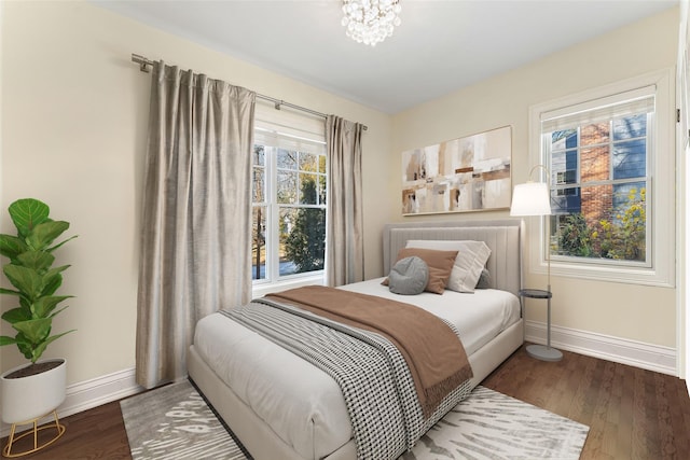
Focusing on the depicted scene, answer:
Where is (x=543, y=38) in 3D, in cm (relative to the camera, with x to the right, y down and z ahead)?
(172, -166, 249)

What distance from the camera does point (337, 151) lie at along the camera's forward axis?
338cm

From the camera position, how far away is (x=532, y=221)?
2854mm

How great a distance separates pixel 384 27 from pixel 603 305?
9.40ft

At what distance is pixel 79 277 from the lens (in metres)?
1.95

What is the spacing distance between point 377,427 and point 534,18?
3.00 metres

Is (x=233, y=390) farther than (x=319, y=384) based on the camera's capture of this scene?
Yes

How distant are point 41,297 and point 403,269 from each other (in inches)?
97.2

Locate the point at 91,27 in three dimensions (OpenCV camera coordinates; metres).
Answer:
(-1.77, -1.41, 2.00)

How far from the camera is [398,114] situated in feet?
13.5

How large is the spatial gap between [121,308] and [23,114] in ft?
4.52

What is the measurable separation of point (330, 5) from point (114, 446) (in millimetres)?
3099

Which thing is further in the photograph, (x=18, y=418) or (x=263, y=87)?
(x=263, y=87)

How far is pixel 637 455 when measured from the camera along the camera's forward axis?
55.2 inches

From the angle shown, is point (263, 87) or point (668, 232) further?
point (263, 87)

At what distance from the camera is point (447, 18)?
2.23 metres

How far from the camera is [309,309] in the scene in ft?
6.58

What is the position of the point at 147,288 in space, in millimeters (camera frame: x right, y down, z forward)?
(-1452, 427, 2109)

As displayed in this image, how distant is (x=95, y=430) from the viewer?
1.70 metres

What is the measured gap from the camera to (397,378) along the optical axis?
1354mm

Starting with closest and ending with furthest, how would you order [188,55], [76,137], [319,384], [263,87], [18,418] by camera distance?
[319,384], [18,418], [76,137], [188,55], [263,87]

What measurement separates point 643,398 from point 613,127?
84.6 inches

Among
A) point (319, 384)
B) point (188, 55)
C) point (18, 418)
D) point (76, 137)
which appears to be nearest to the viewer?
point (319, 384)
